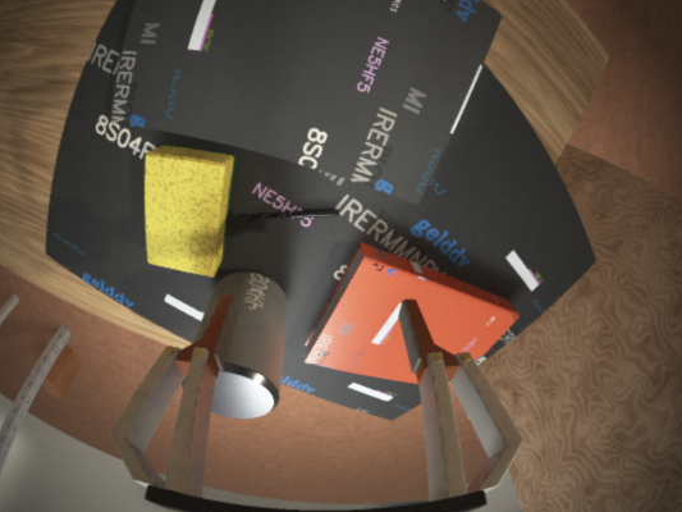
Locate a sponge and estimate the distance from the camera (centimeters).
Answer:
(187, 206), 18.5 centimeters

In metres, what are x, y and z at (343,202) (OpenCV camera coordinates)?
(0.002, -0.042, 0.230)

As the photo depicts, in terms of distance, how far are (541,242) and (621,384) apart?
0.297 m

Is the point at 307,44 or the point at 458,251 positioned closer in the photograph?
the point at 307,44

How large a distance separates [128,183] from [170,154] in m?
0.073

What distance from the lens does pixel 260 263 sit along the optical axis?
0.253 m

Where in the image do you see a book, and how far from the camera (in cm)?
[307,64], 15.4 cm

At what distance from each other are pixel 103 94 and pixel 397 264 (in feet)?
0.946

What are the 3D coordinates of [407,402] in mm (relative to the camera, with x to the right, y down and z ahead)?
(104, 221, 401)

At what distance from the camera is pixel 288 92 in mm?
163

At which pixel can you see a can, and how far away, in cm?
(250,346), 18.5 cm

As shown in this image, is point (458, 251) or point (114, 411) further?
point (114, 411)

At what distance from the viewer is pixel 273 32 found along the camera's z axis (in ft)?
0.462

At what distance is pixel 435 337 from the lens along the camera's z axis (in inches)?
11.28

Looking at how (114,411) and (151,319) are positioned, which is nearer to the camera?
(151,319)

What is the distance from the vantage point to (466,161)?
8.56 inches

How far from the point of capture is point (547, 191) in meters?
0.234

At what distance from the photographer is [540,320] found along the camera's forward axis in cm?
47.4

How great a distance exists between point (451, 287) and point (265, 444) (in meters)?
2.358

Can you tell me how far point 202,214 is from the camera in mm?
190
